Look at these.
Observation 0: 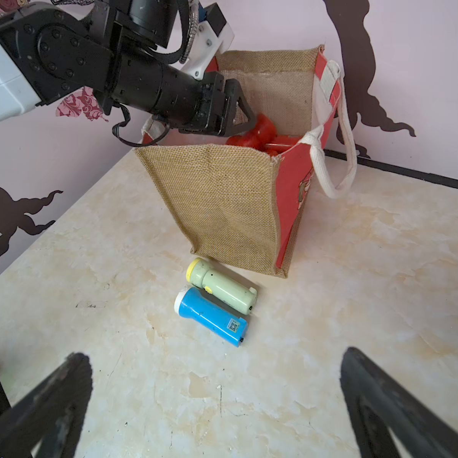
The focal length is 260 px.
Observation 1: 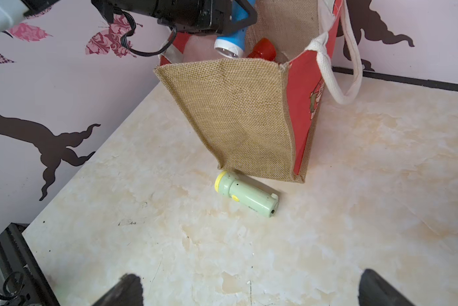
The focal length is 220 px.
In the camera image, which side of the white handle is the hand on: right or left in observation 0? Left.
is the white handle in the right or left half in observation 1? Right.
